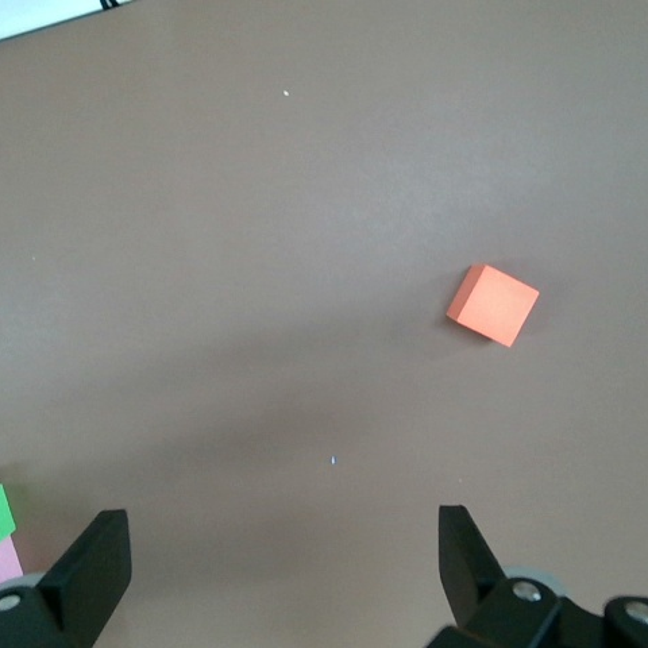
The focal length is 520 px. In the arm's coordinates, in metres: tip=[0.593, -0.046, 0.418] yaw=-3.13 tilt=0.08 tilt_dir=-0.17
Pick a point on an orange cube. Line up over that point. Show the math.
Orange cube: pixel (492, 304)
Going straight down, the gripper lands at: (336, 341)
Offset right in the picture ≈ 0.155 m
Offset up in the picture ≈ 0.043 m
Picture right, in the arm's axes = (cos(yaw), sin(yaw)) = (cos(-3.13), sin(-3.13)) = (-1.000, -0.012)
Picture up, in the arm's axes = (-sin(yaw), cos(yaw)) = (0.012, -1.000)
Move = offset right × picture right + offset up × picture up = 0.155 × (-1.000, -0.012) + 0.043 × (0.012, -1.000) = (-0.154, -0.045) m
Goal = tip + move = (0.593, -0.046) + (-0.154, -0.045) = (0.439, -0.091) m
Distance to move = √((-0.154)² + (-0.045)²) = 0.160 m
Lined up before the move (within 0.02 m)? 0.160 ≥ 0.02, so no
